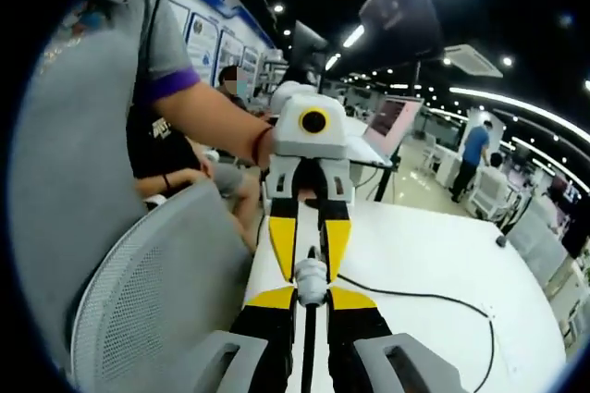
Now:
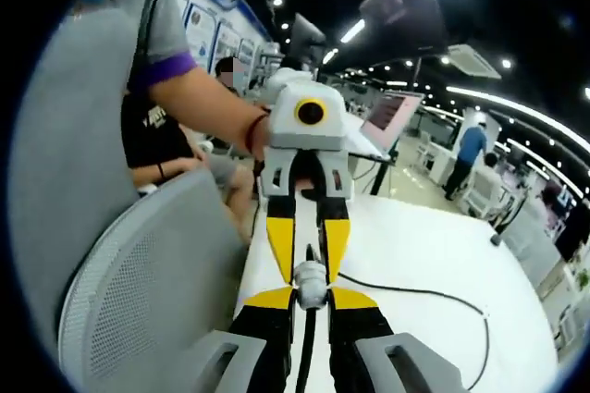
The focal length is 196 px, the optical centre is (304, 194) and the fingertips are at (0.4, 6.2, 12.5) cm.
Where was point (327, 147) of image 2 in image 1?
[329, 155]
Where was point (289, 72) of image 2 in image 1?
[293, 85]
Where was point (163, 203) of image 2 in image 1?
[171, 215]
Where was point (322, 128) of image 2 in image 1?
[324, 136]
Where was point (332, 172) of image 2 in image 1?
[334, 178]
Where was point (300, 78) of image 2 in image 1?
[303, 90]
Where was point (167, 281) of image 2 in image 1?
[177, 288]
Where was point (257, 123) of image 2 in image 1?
[263, 135]
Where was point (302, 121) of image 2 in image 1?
[306, 130]
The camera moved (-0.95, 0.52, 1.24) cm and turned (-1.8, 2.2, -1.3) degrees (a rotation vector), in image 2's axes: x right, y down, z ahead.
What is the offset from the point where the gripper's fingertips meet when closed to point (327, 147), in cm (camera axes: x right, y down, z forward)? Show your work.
In image 1: (329, 155)
Lens distortion: small
With the camera's turn undone = (329, 155) rotated by (1.8, -2.2, 1.3) degrees = (322, 149)
Shift in x = 322 - 327 = -5 px, too small to triangulate
Depth ≈ 19.5 cm
Right of the camera ≈ 2.4 cm
Down from the camera ≈ -4.8 cm
From the fingertips = (right, down, depth) - fingertips = (2.4, -4.8, 19.5) - (0.4, 6.2, 12.5) = (2.0, -11.0, 7.0) cm
If I closed now, would that point be between the fingertips? no
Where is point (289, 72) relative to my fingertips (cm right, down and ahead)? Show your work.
In image 1: (293, 85)
Lens distortion: too large to triangulate
Depth ≈ 17.9 cm
Right of the camera ≈ -1.5 cm
Down from the camera ≈ -13.0 cm
From the fingertips = (right, down, depth) - fingertips = (-1.5, -13.0, 17.9) - (0.4, 6.2, 12.5) = (-1.9, -19.2, 5.4) cm
If I closed now, would that point be between the fingertips? no
